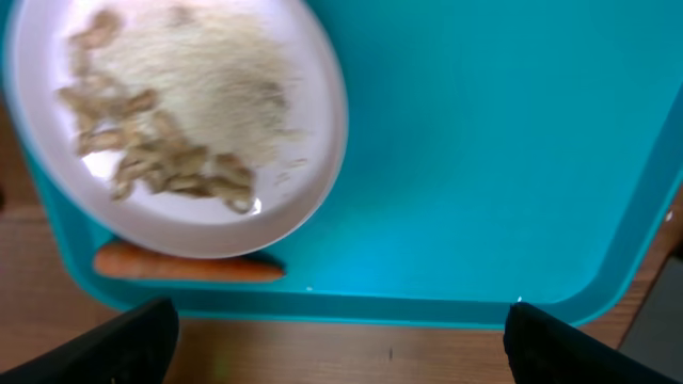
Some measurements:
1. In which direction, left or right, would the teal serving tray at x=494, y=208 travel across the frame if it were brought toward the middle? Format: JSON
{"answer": "left"}
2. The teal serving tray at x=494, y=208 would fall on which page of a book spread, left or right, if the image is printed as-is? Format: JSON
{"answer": "right"}
